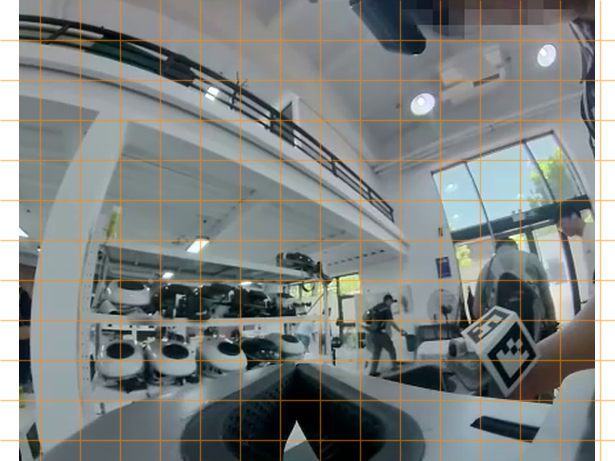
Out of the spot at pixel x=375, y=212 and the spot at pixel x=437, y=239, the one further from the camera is the spot at pixel x=437, y=239.
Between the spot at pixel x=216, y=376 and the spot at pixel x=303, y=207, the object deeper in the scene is the spot at pixel x=303, y=207.
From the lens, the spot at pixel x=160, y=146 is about 121 cm away.
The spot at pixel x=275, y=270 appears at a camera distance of 159 cm.
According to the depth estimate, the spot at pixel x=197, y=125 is 131 cm from the camera.
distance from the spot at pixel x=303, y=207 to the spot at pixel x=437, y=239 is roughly 356 cm
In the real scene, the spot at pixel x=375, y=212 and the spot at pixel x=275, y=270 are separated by 221 cm, point to point.
